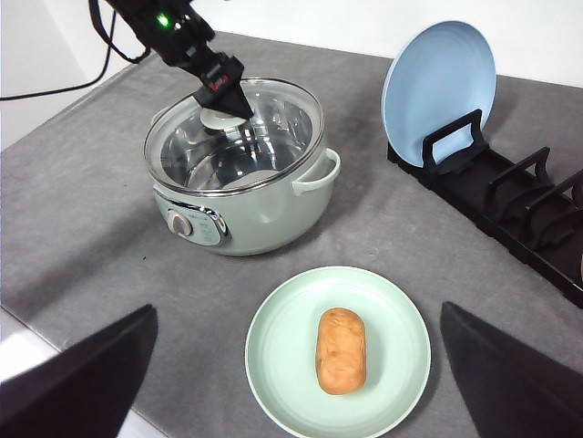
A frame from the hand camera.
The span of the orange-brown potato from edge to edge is 0.05 meters.
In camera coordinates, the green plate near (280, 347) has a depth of 0.47 meters.
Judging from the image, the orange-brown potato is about 0.09 meters long.
